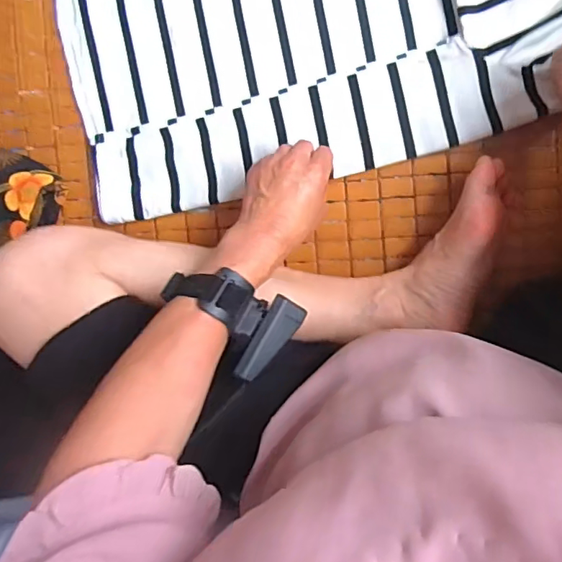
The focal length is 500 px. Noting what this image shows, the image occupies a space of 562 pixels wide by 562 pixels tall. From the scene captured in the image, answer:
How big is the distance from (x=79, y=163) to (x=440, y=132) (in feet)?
1.299

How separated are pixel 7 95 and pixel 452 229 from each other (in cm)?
51.0

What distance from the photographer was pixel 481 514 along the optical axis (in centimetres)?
20.8

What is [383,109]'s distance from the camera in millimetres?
474

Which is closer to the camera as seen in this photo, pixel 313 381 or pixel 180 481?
pixel 180 481

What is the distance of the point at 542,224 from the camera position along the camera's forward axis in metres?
0.466

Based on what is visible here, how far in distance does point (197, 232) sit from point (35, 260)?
16.8 cm

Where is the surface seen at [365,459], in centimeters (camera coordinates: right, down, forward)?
(4.5, 8.7, 26.8)

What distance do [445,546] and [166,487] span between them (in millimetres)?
187

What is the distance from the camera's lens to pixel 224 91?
0.513m

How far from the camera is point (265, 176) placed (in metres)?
0.437

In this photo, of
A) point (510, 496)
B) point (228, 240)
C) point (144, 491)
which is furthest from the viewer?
point (228, 240)

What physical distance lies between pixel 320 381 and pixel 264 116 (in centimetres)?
26.7

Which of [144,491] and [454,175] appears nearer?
[144,491]

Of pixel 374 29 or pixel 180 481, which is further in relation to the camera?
pixel 374 29

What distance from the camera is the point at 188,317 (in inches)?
14.91

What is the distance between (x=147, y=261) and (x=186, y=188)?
0.110 m

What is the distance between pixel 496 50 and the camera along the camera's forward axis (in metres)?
0.429

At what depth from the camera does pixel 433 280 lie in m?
0.458

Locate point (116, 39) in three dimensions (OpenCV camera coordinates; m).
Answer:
(-0.176, -0.265, 0.536)

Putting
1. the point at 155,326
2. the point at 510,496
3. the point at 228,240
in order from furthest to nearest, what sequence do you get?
1. the point at 228,240
2. the point at 155,326
3. the point at 510,496

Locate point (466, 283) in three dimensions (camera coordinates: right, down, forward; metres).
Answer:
(0.172, 0.000, 0.450)

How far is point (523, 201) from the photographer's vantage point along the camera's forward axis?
1.530ft
